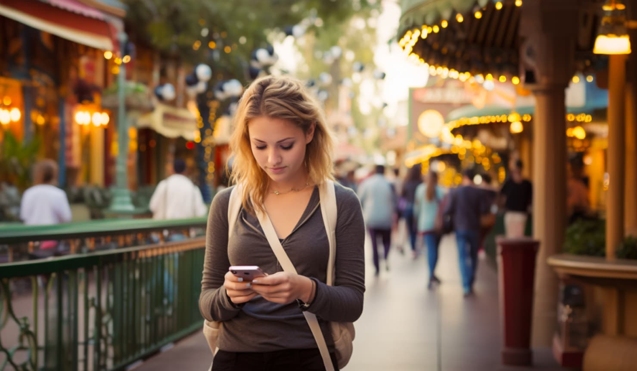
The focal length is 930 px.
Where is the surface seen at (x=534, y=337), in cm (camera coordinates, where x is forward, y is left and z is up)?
(937, -217, -152)

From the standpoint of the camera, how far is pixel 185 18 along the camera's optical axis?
23.1 m

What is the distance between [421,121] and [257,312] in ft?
103

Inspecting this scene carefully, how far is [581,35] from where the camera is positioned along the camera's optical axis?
11.9 metres

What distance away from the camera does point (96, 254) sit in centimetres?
684

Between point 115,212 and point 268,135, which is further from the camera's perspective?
point 115,212

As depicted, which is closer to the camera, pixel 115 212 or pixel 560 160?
pixel 560 160

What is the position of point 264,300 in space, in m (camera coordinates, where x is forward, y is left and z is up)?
(2.99, 0.17, -0.37)

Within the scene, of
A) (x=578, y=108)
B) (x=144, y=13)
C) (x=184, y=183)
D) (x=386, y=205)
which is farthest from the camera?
(x=144, y=13)

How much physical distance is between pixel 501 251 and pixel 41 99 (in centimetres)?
1387

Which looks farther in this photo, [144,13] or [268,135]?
[144,13]

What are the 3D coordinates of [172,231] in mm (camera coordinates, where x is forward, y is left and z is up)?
(9031, 1418, -446)

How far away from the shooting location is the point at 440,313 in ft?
37.3

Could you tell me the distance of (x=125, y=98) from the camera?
64.7 ft

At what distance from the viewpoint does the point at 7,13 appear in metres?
14.9

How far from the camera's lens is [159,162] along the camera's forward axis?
32245mm

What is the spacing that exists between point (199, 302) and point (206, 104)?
2061 centimetres

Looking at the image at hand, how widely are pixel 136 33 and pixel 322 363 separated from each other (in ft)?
80.7

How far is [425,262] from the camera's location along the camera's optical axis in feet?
62.6

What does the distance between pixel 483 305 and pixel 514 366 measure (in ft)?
13.3

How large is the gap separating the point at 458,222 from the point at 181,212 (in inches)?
181

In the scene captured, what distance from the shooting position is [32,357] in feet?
19.4

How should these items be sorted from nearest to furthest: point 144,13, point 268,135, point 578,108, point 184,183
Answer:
point 268,135 → point 184,183 → point 578,108 → point 144,13
